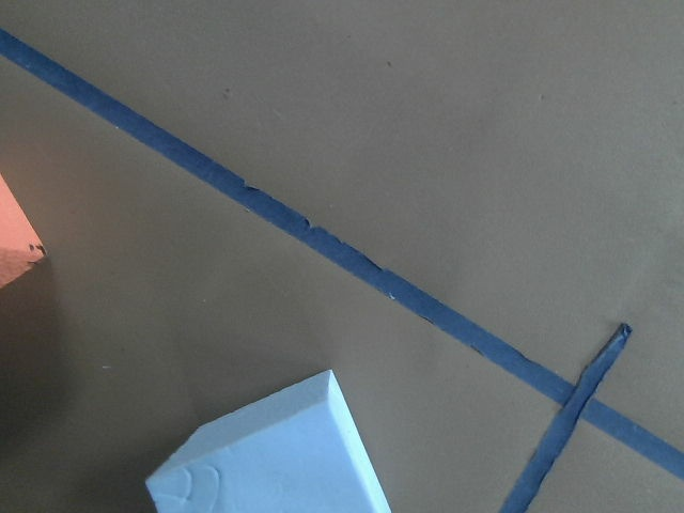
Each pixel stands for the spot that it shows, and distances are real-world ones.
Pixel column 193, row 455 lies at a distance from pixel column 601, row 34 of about 0.236 metres.
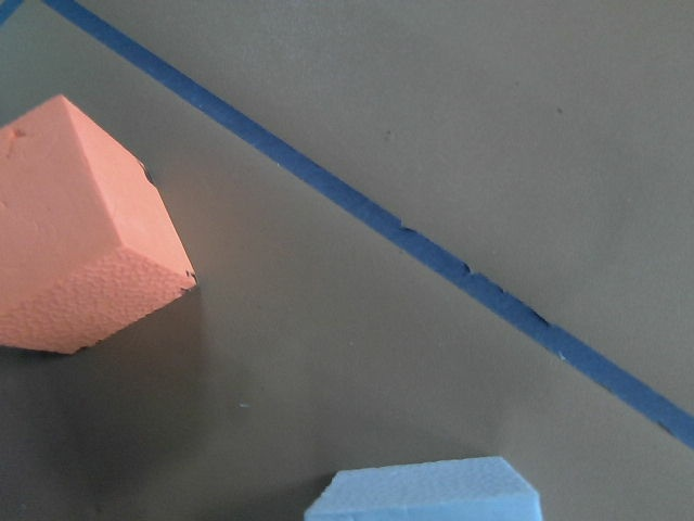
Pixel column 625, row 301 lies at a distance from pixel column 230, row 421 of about 0.158 metres.
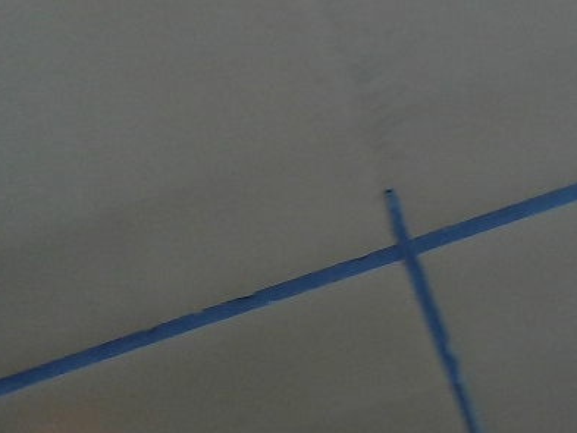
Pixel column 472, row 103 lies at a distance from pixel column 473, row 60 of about 0.026 metres.
